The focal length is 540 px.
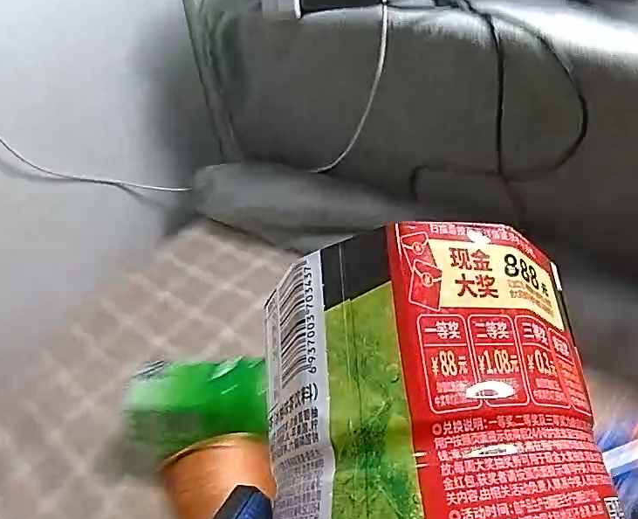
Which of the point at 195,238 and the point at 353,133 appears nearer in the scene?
the point at 353,133

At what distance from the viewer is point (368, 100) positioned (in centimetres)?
39.5

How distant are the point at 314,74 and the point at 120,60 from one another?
215 millimetres

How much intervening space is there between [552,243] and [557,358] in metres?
0.281

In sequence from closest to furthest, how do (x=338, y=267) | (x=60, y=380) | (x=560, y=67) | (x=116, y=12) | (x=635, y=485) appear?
1. (x=338, y=267)
2. (x=635, y=485)
3. (x=560, y=67)
4. (x=60, y=380)
5. (x=116, y=12)

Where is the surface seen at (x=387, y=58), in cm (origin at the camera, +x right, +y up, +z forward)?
(4.3, 14.8, 37.2)

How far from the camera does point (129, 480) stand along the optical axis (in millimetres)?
321

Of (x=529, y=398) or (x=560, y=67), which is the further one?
(x=560, y=67)

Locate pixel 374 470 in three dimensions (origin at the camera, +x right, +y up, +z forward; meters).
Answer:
(0.008, -0.034, 0.083)

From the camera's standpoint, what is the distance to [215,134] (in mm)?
613

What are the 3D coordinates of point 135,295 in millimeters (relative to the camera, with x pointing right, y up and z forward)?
(-173, -28, 485)

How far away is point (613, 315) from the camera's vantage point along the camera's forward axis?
294 mm

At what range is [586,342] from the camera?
307 millimetres

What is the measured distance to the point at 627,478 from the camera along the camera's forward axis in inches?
7.62

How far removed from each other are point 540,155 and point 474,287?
0.258m

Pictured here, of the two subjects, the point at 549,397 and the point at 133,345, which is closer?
the point at 549,397

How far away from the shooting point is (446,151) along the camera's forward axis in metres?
0.377

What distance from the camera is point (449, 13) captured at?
33.6 centimetres

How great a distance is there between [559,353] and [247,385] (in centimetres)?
21.9

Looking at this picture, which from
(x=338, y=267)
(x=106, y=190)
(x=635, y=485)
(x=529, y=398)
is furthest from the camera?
(x=106, y=190)

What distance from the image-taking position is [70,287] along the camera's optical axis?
0.536m

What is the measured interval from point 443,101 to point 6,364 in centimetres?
48.2

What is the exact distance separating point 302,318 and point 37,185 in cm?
47.3
